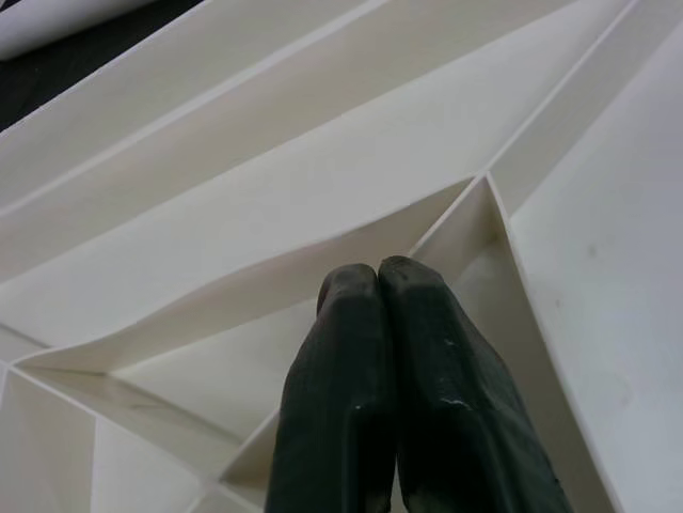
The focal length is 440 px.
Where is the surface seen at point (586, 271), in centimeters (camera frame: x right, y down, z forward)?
(6.4, 0.4, 11.4)

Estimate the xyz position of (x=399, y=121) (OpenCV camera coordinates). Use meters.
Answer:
(0.022, -0.053, 0.170)

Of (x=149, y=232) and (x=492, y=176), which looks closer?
(x=492, y=176)

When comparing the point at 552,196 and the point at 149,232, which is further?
the point at 149,232

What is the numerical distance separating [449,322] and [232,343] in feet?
0.333

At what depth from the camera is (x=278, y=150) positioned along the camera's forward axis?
0.188 m

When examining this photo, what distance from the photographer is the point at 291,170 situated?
0.180 meters

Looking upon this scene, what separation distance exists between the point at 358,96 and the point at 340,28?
2.8 centimetres

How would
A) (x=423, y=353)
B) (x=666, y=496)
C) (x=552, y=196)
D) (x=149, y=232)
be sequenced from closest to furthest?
(x=423, y=353) → (x=666, y=496) → (x=552, y=196) → (x=149, y=232)

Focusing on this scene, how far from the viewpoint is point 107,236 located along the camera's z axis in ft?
0.698

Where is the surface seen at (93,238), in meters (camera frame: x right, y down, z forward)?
(-0.126, -0.008, 0.216)

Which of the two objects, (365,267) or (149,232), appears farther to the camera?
(149,232)

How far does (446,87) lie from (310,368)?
0.138m

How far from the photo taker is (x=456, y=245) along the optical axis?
11.7cm

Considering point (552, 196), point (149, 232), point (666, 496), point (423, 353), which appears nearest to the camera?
point (423, 353)

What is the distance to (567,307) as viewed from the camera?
0.112m

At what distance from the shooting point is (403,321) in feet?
0.221

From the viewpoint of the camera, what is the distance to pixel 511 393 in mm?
60

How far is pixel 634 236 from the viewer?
11.4 centimetres

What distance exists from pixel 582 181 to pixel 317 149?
3.96 inches

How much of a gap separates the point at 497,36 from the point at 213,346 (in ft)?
0.500

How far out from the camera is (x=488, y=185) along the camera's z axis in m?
0.118

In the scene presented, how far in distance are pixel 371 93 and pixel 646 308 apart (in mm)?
123
